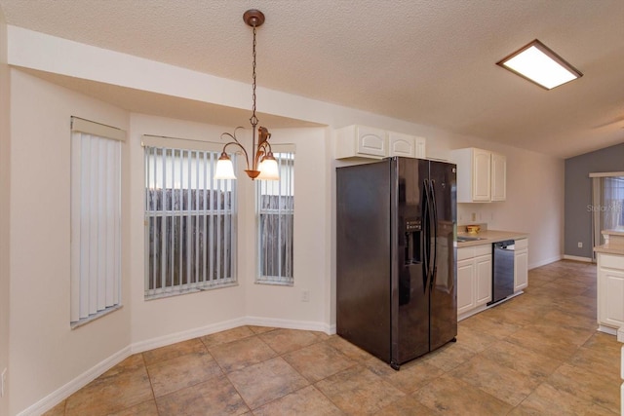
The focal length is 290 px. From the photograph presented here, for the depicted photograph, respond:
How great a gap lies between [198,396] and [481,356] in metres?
2.46

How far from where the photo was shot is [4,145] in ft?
5.69

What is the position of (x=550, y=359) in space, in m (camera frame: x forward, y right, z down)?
(2.60, 2.16, 1.37)

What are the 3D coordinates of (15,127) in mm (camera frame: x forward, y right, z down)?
(1826, -1892, -516)

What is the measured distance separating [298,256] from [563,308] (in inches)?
144

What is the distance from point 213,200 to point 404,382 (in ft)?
7.98

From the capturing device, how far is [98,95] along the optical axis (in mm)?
2244

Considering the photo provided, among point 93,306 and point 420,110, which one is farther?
point 420,110

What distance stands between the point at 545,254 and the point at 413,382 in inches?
242

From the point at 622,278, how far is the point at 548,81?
222 cm

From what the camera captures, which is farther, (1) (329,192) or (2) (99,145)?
(1) (329,192)

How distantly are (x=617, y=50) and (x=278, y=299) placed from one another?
4.07m

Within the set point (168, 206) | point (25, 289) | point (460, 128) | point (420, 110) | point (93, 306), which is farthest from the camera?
point (460, 128)

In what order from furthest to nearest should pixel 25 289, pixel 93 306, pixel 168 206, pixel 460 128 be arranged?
pixel 460 128
pixel 168 206
pixel 93 306
pixel 25 289

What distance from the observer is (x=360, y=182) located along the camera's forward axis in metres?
2.76

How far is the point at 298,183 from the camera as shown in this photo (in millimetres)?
3174

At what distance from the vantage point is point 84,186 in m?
2.26

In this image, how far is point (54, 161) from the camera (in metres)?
2.04

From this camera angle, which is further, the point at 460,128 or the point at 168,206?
the point at 460,128

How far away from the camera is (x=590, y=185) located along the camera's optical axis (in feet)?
21.6

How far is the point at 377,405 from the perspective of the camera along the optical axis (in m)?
2.01

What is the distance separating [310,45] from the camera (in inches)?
84.5

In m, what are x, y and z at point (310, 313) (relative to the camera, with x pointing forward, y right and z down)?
(3.17, -0.02, 1.17)
